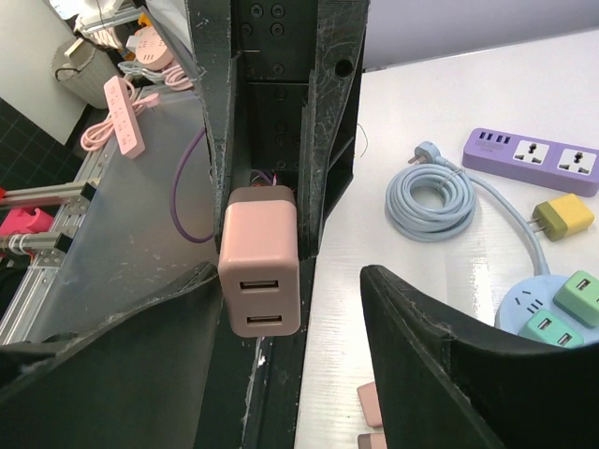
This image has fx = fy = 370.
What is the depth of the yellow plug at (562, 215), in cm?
40.8
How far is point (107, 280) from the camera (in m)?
0.626
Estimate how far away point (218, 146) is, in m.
0.153
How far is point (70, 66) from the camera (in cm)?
219.1
